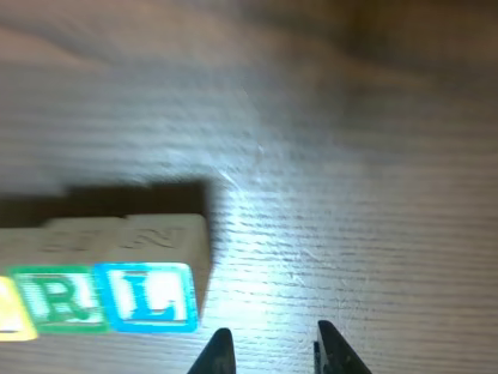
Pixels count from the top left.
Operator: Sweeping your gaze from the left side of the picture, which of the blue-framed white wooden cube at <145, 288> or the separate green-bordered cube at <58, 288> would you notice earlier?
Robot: the separate green-bordered cube
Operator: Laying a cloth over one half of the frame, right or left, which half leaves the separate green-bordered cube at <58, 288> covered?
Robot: left
